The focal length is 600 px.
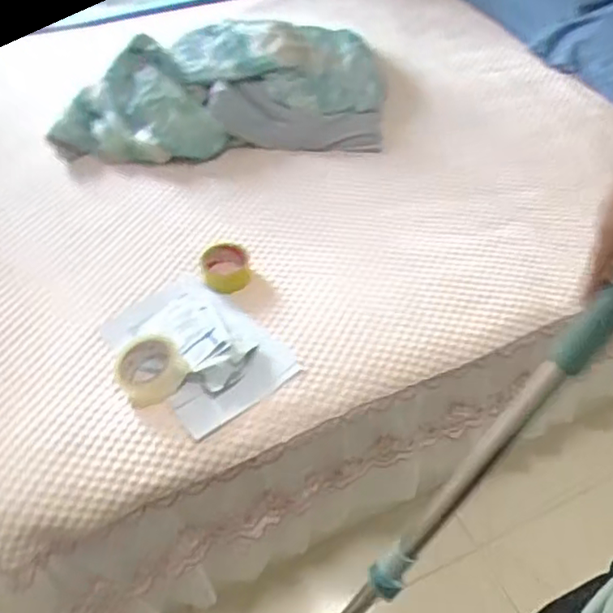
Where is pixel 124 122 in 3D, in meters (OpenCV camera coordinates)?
(-0.381, -0.385, 1.265)

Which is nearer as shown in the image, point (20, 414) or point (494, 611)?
point (20, 414)

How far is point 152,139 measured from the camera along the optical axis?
1266 millimetres

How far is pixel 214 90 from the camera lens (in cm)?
129.2

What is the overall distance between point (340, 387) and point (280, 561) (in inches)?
17.81

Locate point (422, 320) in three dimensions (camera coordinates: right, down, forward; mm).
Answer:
(209, 26, 1091)

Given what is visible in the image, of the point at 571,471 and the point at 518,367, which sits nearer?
the point at 518,367

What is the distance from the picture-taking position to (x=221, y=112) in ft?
4.206

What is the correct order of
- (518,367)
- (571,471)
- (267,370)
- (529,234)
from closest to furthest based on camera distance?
(267,370) → (518,367) → (529,234) → (571,471)

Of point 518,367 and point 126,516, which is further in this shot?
point 518,367

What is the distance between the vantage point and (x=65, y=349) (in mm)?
1013

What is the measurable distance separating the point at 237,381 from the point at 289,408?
94 mm

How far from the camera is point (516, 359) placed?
3.613ft

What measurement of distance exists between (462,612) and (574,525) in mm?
321

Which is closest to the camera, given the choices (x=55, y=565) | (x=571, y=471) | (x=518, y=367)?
(x=55, y=565)

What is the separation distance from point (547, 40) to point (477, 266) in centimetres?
68.8

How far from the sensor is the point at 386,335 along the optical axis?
1068mm

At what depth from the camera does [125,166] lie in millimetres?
1281

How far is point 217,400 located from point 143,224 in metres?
0.453

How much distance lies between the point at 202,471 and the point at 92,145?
0.745 m

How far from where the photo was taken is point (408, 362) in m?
1.034

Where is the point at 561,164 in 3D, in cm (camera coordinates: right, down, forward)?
(55.1, -30.8, 130.6)

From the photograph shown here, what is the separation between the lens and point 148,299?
3.459 ft
